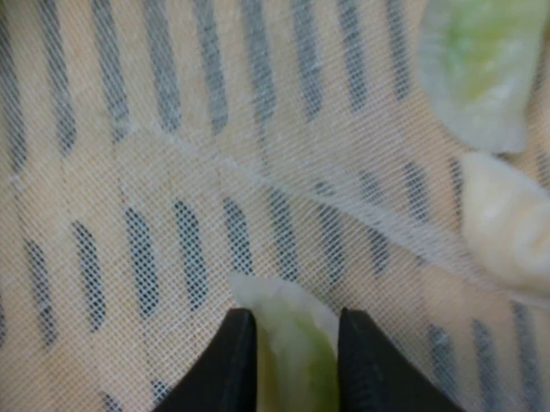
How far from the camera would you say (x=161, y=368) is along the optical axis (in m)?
0.144

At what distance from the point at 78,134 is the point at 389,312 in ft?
0.333

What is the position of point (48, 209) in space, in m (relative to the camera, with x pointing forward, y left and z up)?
(0.139, 0.061, -0.001)

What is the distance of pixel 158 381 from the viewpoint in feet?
0.474

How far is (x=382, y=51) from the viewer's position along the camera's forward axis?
0.151 meters

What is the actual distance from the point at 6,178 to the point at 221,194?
57 millimetres

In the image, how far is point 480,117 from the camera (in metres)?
0.143

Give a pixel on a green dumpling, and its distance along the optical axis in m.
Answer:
(294, 337), 0.121 m

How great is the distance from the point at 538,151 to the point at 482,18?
4.7 centimetres

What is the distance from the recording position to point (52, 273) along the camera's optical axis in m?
0.140

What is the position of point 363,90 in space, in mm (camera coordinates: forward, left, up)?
(150, -25, 33)

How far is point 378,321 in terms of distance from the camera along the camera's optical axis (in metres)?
0.153

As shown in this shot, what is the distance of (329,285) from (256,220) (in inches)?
1.14

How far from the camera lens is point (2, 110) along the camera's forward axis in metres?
0.137

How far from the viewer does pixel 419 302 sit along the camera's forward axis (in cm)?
15.5
